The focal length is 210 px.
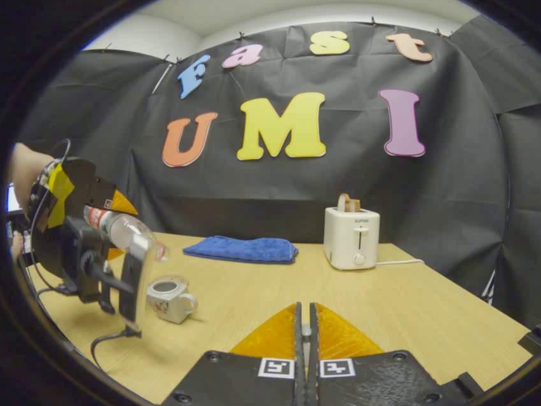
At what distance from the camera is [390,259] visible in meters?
0.516

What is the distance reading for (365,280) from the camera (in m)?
0.402

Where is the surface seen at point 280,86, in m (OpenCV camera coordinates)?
(0.017, -0.585, 0.771)

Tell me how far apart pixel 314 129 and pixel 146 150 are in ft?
3.035

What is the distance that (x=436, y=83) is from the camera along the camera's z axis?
0.470 meters

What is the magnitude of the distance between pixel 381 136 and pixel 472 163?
0.376 meters

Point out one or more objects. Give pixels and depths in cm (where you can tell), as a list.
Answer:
- bottle (124, 231)
- white toaster (351, 238): 46.3 cm
- folded blue cloth (242, 249): 61.9 cm
- wooden table (407, 311): 24.2 cm
- teapot (171, 298): 24.0 cm

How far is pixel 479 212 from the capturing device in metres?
0.432

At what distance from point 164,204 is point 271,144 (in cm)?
61.8

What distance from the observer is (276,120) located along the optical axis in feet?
2.524

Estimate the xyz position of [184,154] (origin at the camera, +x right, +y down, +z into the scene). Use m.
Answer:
(-0.430, -0.266, 0.917)

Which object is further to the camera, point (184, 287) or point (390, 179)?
point (390, 179)

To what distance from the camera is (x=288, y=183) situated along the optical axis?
746mm

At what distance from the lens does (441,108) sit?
1.573ft

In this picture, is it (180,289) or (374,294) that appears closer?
(180,289)

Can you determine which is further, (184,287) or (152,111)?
(152,111)

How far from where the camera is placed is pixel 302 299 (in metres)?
0.346

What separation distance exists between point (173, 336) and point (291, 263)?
40.4 cm
